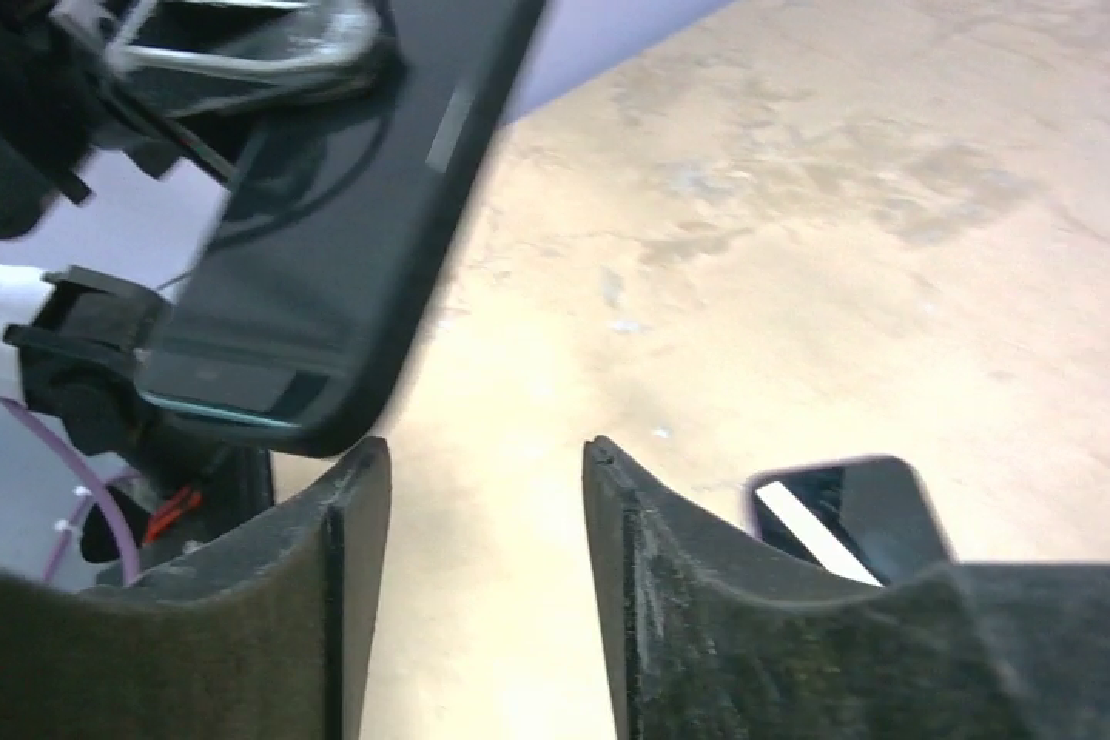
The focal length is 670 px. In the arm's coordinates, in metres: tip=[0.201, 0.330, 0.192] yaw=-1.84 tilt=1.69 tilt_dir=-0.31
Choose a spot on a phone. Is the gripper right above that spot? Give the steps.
Phone: at (282, 335)
Where the gripper would land: (486, 449)
Error right in the image ≈ -0.021 m
Error up in the image ≈ -0.003 m
Image right, in the arm's axes = (cos(yaw), sin(yaw)) = (cos(-1.84), sin(-1.84)) = (-0.266, -0.964)
Image up, in the arm's axes = (-sin(yaw), cos(yaw)) = (0.964, -0.266)
Move = error right × image right + error up × image up = -0.021 × (-0.266, -0.964) + (-0.003) × (0.964, -0.266) = (0.003, 0.021) m
New position = tip + move = (0.201, 0.330) + (0.003, 0.021) = (0.204, 0.351) m
Length of the move = √(0.003² + 0.021²) = 0.021 m
Lined up (within 0.02 m)? 0.021 ≥ 0.02, so no
